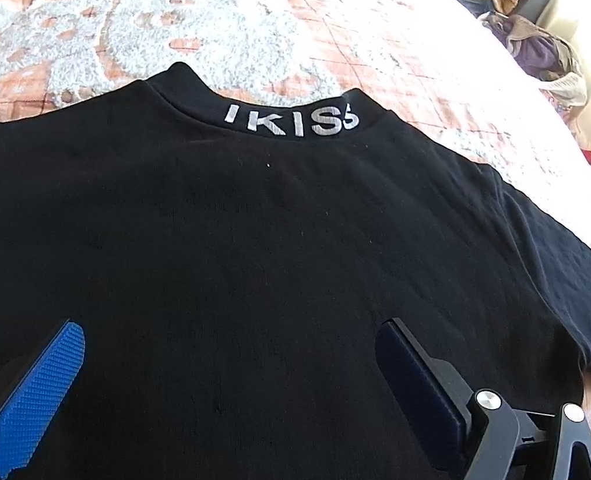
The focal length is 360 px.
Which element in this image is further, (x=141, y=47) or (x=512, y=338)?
(x=141, y=47)

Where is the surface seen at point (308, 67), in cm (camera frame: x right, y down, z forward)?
(1.5, -14.4, 27.9)

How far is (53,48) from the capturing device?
0.21 m

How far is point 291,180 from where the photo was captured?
0.629 ft

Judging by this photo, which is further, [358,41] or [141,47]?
[358,41]

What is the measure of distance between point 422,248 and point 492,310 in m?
0.06

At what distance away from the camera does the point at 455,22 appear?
515mm

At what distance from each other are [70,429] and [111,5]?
35.0 centimetres

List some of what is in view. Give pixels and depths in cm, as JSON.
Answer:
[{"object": "small black sweatshirt", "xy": [228, 261], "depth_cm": 15.8}]

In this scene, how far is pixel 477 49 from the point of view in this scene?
0.47m

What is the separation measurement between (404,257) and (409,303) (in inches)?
1.03

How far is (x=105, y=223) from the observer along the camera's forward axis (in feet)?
0.48

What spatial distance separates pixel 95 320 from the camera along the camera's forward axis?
0.13 meters

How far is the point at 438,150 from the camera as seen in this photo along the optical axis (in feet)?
0.84

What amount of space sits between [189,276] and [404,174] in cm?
15.1

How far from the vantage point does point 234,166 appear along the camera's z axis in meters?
0.18

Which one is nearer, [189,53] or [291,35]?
[189,53]

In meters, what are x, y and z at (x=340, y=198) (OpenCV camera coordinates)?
(0.025, -0.022, 0.197)
